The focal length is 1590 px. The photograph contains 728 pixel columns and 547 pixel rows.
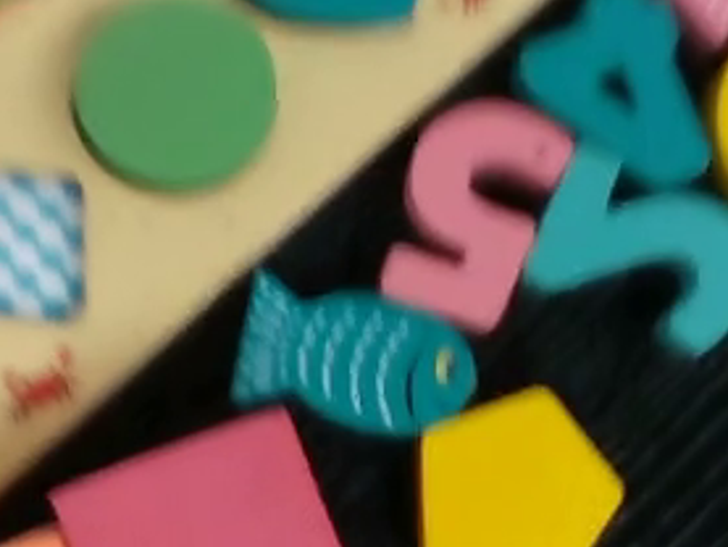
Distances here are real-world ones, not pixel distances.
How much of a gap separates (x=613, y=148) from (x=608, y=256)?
0.019 m

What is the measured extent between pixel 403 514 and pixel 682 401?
5.2cm

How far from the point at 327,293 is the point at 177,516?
52mm

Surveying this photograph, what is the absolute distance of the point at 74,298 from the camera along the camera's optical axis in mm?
266

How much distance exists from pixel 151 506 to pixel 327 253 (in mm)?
57

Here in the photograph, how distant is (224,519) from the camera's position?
23.8 cm

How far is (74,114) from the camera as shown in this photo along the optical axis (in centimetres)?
27.0

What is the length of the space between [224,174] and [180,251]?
0.050 feet

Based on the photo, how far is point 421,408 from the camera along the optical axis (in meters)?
0.264

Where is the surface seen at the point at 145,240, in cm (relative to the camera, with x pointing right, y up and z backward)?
(-3.6, 0.5, -26.8)

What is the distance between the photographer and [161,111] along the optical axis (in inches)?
10.47

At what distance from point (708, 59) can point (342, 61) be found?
0.215ft

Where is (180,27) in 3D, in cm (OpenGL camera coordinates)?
(-3.1, 4.1, -26.9)

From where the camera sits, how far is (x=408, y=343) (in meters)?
0.266

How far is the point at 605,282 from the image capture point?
0.274 meters

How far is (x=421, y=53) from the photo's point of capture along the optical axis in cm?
27.7

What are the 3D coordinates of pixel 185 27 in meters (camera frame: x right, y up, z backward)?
(-0.030, 0.041, -0.269)

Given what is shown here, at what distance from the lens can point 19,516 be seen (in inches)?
10.31
